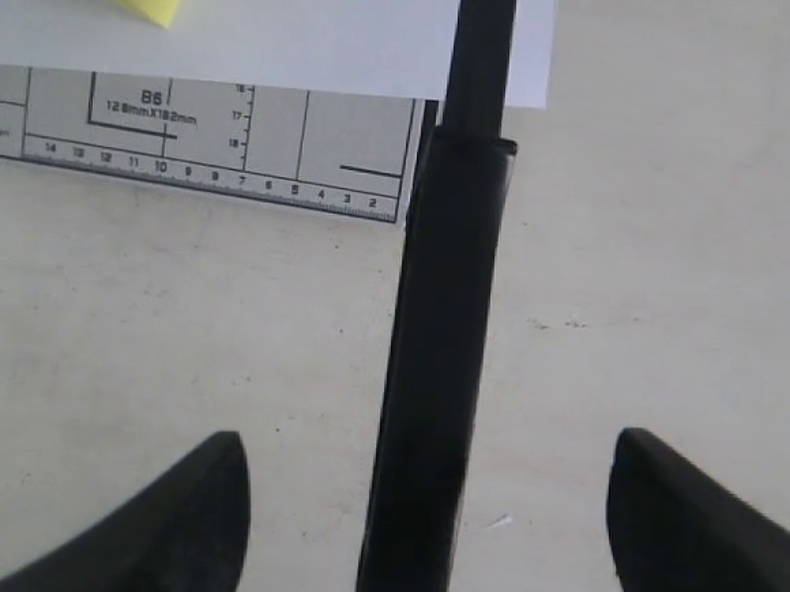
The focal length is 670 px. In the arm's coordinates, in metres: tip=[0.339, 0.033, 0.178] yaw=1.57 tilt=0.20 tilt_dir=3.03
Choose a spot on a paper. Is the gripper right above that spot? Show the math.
Paper: at (343, 46)
Going straight down, the gripper lands at: (429, 462)
Error right in the image: about -0.030 m
Error up in the image: about 0.104 m
Image right, in the arm's axes = (cos(yaw), sin(yaw)) = (cos(1.57), sin(1.57)) = (0.001, 1.000)
Image up, in the arm's axes = (-sin(yaw), cos(yaw)) = (-1.000, 0.001)
Move = error right * image right + error up * image up = -0.030 * (0.001, 1.000) + 0.104 * (-1.000, 0.001) = (-0.104, -0.030) m
Target = tip + move = (0.339, 0.033) + (-0.104, -0.030) = (0.235, 0.003) m
Distance to move = sqrt((-0.104)^2 + (-0.030)^2) = 0.108 m
Lined up (within 0.02 m)? 0.108 >= 0.02, so no
